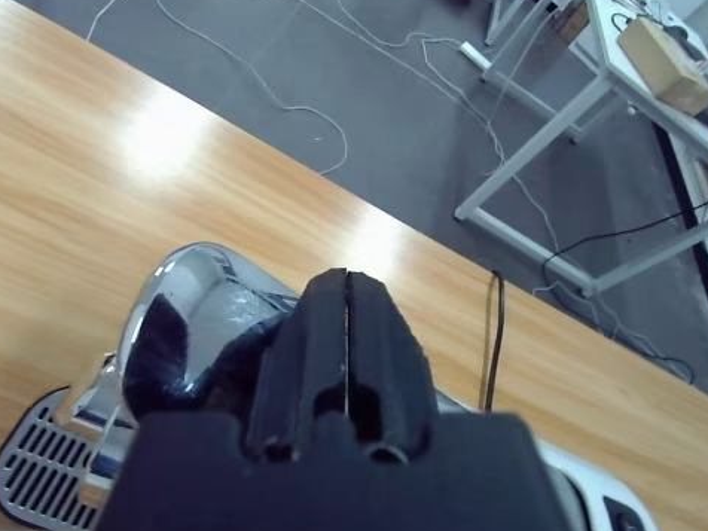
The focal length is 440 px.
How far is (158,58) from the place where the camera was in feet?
5.28

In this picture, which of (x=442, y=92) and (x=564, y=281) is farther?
(x=442, y=92)

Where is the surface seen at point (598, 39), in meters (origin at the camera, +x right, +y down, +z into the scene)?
(0.763, -0.703, 1.487)

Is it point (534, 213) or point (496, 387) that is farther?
point (534, 213)

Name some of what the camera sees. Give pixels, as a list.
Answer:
- coffee machine (192,304)

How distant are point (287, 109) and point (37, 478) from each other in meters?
1.73

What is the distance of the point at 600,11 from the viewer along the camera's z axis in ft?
5.32

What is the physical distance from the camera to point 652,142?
144.96 inches

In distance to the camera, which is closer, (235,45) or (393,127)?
(235,45)

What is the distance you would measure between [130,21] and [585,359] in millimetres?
1835

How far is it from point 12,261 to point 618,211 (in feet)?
9.94

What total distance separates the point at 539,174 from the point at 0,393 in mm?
2624

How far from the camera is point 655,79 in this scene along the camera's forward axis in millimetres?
1370

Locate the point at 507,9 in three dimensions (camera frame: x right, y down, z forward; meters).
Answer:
(1.043, -1.733, 3.239)

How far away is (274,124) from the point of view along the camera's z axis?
1714 mm

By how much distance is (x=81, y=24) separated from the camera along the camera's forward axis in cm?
152.0

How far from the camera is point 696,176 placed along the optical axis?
3410mm

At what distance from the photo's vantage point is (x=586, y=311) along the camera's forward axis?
2.04 metres
